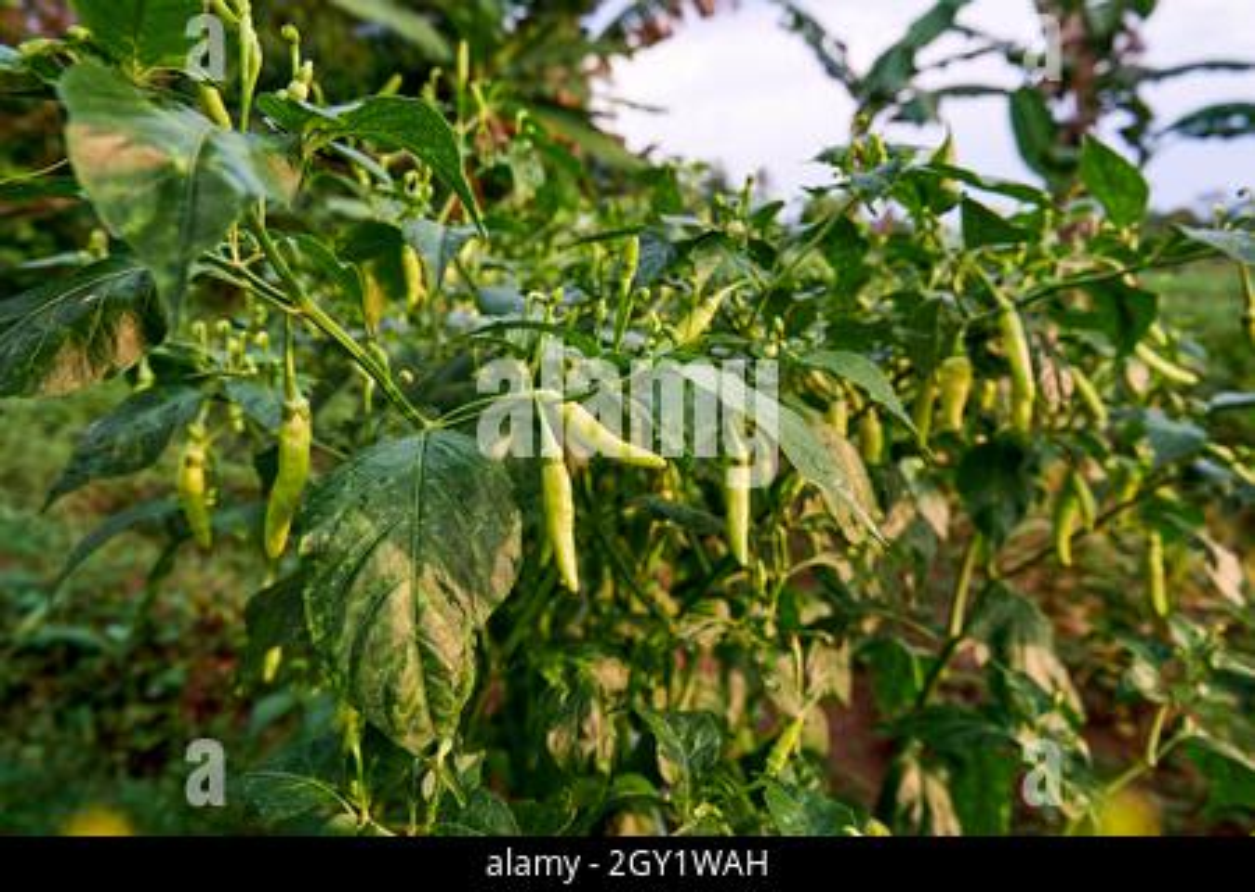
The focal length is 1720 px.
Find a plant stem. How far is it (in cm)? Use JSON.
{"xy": [336, 330], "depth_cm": 44.8}
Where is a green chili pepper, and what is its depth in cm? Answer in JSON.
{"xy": [288, 475], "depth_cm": 48.0}
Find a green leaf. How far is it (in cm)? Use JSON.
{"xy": [408, 578], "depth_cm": 42.1}
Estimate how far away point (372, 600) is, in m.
0.418
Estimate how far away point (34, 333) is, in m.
0.449
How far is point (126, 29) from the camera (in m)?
0.395
